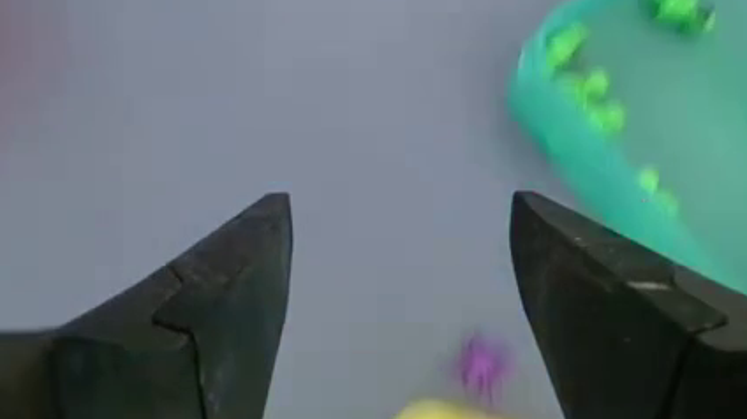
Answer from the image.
**To pick up the purple trinket located at (483, 361), how wide is it across?**
2.3 centimetres.

